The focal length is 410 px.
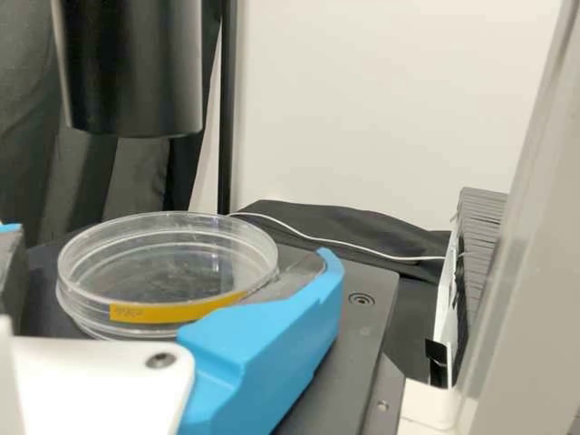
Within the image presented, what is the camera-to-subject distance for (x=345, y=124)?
0.655 m

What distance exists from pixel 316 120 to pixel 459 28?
0.239 meters

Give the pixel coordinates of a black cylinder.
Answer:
(131, 68)

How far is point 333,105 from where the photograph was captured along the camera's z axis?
0.650 metres

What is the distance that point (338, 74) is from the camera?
0.626m

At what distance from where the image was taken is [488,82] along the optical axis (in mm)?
550

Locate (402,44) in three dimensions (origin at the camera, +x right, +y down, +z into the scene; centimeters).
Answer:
(15.7, -24.0, 57.2)

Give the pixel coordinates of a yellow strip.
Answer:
(173, 311)

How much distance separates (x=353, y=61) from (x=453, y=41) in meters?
0.138

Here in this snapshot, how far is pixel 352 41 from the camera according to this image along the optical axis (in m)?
0.597

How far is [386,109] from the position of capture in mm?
620

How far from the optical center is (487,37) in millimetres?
528

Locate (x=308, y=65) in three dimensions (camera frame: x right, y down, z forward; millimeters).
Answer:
(29, -236, 640)

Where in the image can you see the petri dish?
(168,258)

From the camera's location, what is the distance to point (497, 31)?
52.0cm

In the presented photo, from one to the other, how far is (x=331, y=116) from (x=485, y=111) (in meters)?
0.223

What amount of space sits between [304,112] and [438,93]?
0.207 metres
